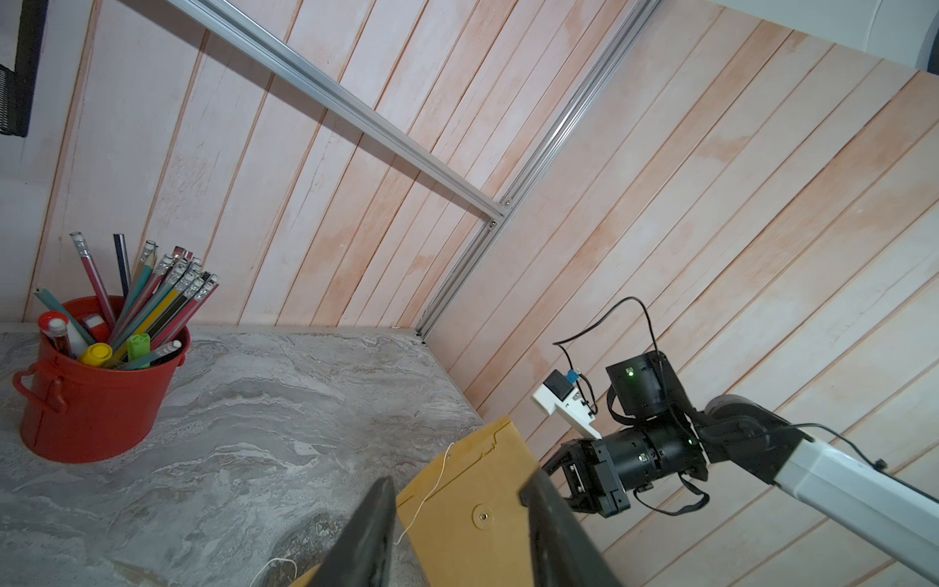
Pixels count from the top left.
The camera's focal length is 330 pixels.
Compute the distance along the gripper's forward axis from the finger tips to the red pencil cup at pixel (89, 414). Measure in cm. Answer in JSON. -> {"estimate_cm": 14.6}
Looking at the image, is the red pencil cup at pixel (89, 414) situated on the gripper's left or right? Answer in JSON. -> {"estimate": "left"}
